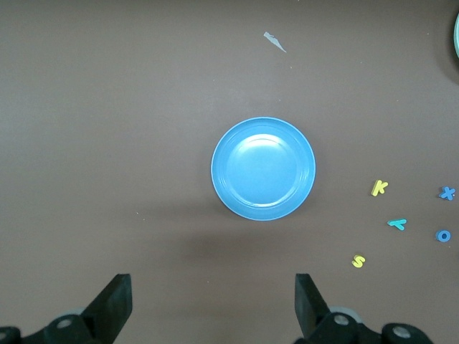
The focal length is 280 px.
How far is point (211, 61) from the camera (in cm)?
53.1
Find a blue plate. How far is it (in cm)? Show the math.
Location: (263, 161)
Edge pixels: (211, 168), (315, 168)
Apparent size = 315 − 211 = 104 px
Actual size ≈ 19.8 cm
Distance from the camera = focal length × actual size ÷ apparent size = 280 × 19.8 ÷ 104 = 53.3 cm
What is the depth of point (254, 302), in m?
0.577
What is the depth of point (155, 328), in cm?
58.0
